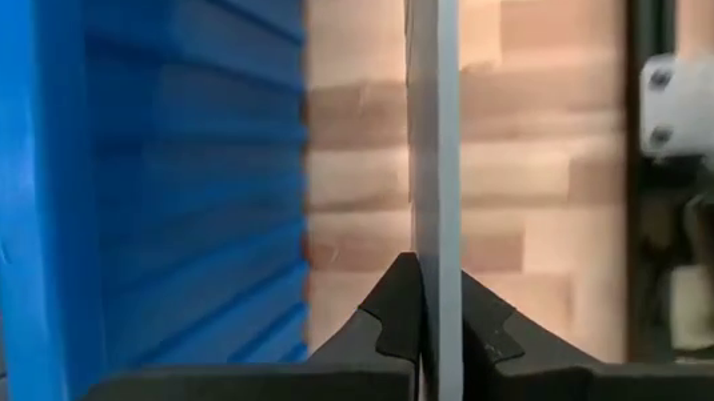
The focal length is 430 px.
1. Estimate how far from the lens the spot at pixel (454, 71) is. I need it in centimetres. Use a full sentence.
In this image, the depth of the spot at pixel (454, 71) is roughly 6.1 cm.
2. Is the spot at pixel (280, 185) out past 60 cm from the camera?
no
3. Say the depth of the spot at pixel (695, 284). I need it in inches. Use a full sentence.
Measured from the camera, the spot at pixel (695, 284) is 9.2 in away.
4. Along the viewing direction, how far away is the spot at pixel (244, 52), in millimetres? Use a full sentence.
From the viewpoint of this photo, the spot at pixel (244, 52) is 211 mm away.
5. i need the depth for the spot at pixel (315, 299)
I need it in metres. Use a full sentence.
The distance between the lens and the spot at pixel (315, 299) is 0.313 m.
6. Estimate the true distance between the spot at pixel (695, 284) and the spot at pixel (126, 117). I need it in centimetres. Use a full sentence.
As the crow flies, the spot at pixel (695, 284) to the spot at pixel (126, 117) is 29.2 cm.
